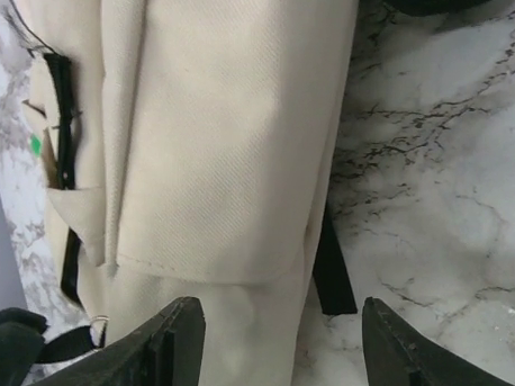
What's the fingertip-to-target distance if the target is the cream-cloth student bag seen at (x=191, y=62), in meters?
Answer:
0.09 meters.
